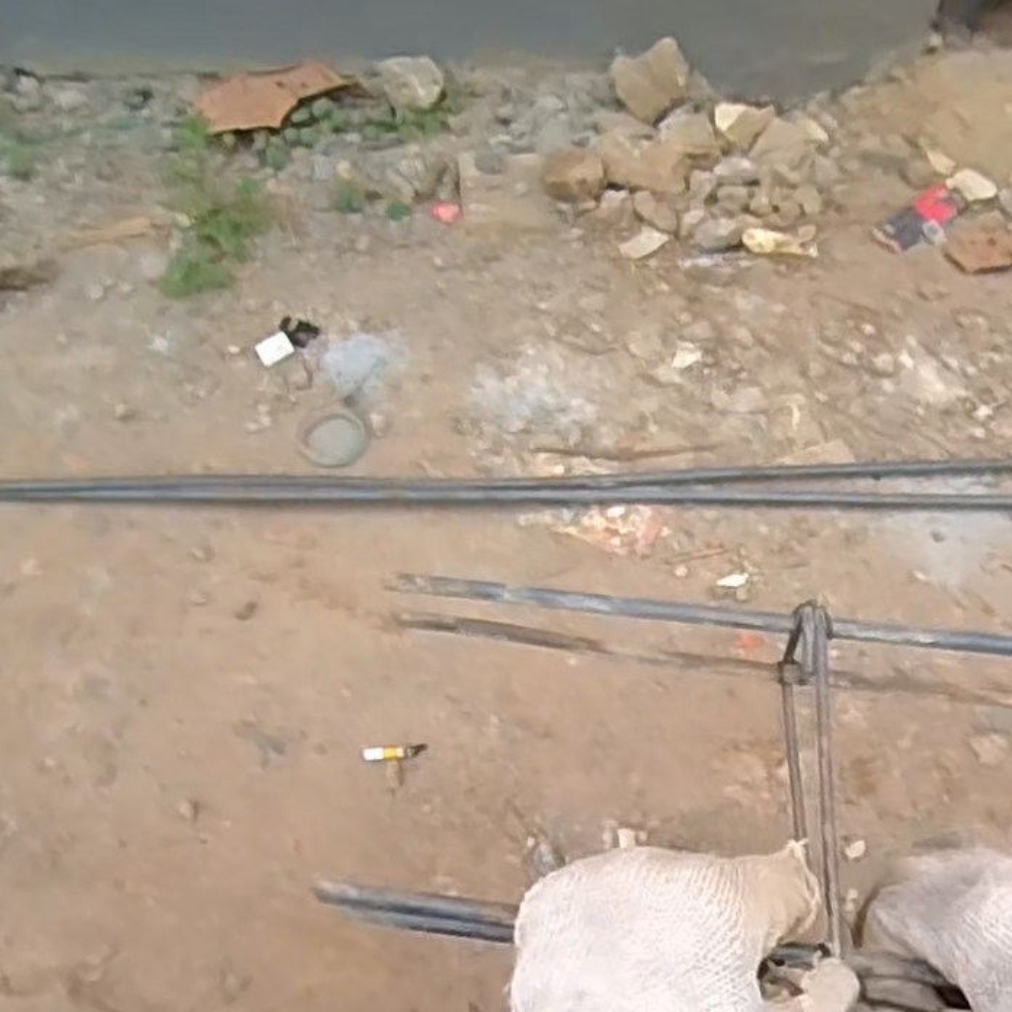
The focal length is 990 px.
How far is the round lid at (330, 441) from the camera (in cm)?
86.7
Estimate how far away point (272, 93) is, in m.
1.076
